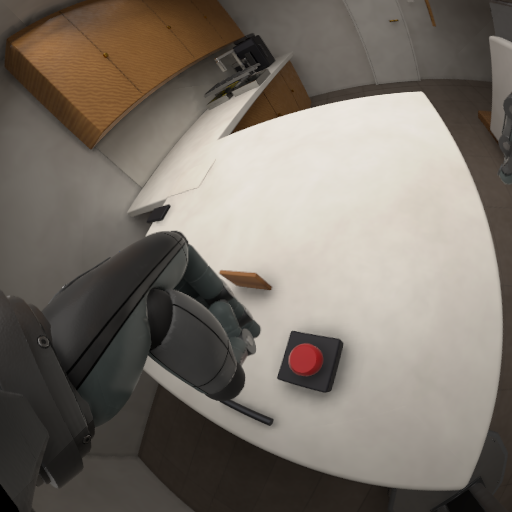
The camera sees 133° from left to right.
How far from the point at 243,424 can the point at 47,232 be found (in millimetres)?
1543

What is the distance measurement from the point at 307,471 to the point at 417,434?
3.693 feet

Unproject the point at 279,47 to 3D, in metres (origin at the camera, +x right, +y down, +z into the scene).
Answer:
(0.366, -3.249, 2.346)

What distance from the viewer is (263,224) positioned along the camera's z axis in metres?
0.59

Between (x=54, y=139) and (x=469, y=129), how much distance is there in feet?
11.72

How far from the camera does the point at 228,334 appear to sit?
5.61 inches

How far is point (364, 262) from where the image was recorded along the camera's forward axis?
394 mm

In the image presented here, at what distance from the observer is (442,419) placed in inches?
7.18

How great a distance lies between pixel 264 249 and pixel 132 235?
1390 millimetres

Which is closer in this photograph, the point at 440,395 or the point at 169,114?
the point at 440,395

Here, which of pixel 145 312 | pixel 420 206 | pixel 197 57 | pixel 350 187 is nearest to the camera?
pixel 145 312

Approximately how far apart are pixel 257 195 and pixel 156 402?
1.98m

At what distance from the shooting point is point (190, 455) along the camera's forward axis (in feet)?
3.76

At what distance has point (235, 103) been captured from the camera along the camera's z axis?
5.020 ft

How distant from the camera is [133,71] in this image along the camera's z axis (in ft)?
3.35

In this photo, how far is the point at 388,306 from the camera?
0.33 metres

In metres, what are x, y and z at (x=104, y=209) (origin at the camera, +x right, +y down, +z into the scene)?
(-1.098, -0.337, 1.319)

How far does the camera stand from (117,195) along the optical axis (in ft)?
4.58

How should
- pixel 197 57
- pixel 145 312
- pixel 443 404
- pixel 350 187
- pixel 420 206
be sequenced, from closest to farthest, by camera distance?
1. pixel 145 312
2. pixel 443 404
3. pixel 420 206
4. pixel 350 187
5. pixel 197 57

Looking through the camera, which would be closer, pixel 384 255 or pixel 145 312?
pixel 145 312

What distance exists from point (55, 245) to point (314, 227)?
154.1cm

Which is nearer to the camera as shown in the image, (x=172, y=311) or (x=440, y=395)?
(x=172, y=311)

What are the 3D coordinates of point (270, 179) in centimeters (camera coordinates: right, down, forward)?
(4.7, -24.7, 68.5)
